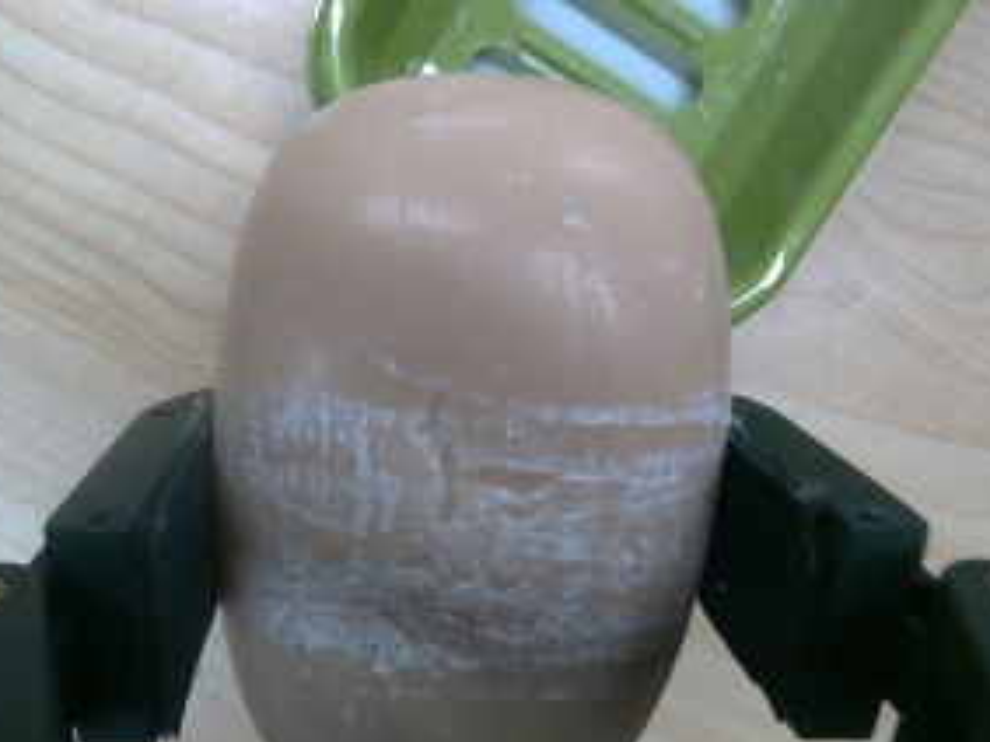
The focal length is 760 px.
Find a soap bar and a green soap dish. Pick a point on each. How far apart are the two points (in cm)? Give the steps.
Soap bar: at (474, 435), depth ≈ 7.0 cm
Green soap dish: at (792, 120), depth ≈ 13.5 cm
Gap in the image plane ≈ 8.3 cm
Depth gap = 13.5 - 7.0 = 6.5 cm
Distance = √(gap in the image plane² + depth gap²) = √(8.3² + 6.5²) = 10.5 cm
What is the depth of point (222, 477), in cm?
8.2
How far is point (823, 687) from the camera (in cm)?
7.3
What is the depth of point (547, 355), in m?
0.07
